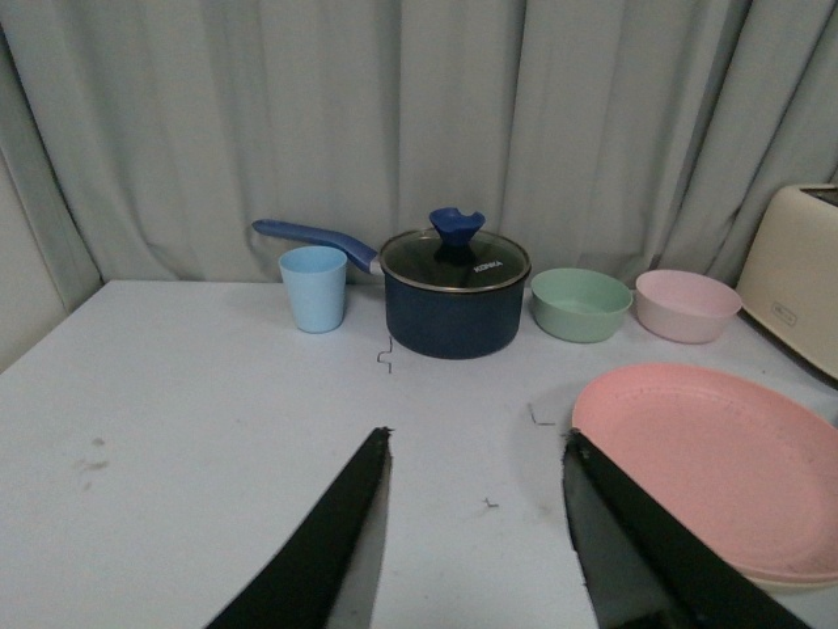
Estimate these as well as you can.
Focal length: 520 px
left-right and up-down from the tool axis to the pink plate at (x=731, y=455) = 259 mm right, 250 mm down
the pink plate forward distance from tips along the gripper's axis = 249 mm
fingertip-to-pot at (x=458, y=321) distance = 438 mm
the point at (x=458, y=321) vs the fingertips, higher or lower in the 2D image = higher
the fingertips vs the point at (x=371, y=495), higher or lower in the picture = higher
